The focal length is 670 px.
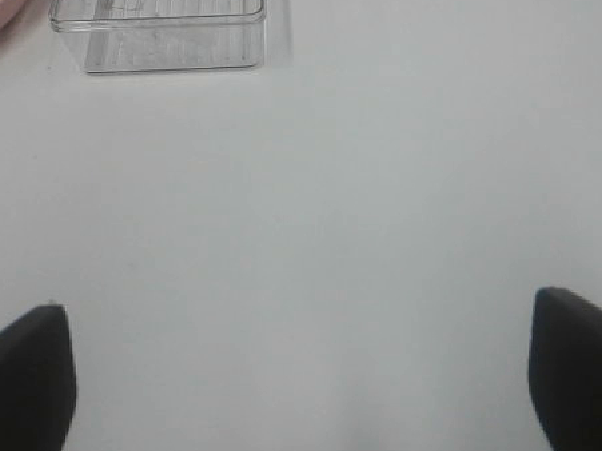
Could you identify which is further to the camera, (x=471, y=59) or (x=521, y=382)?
(x=471, y=59)

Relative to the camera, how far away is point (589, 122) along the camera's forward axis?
16.13 inches

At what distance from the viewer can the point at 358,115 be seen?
415 mm

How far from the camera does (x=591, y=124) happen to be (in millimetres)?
408

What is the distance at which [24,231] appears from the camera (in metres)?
0.377

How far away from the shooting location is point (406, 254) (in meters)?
0.367

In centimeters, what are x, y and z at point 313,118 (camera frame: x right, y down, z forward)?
(0.8, -6.8, 41.5)

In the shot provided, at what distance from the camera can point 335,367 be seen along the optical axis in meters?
0.337

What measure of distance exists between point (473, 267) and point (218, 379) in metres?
0.145

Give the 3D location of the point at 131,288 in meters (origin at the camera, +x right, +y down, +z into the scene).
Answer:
(-0.090, 0.033, 0.359)

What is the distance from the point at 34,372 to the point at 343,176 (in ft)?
0.984

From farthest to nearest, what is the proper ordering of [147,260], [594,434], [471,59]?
[471,59] > [147,260] > [594,434]

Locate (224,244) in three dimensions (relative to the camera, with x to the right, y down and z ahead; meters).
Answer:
(-0.042, 0.011, 0.371)

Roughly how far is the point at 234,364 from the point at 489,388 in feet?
0.406

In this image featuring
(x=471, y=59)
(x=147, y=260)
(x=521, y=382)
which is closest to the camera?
(x=521, y=382)

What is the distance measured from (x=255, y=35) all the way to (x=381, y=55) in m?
0.088

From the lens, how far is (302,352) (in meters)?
0.340

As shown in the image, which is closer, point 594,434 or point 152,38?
point 594,434

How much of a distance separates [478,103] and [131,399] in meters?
0.267

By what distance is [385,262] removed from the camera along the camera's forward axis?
1.195 ft

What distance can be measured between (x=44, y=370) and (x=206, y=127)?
31.7 cm

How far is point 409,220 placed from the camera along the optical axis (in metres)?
0.377

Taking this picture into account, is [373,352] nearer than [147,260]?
Yes
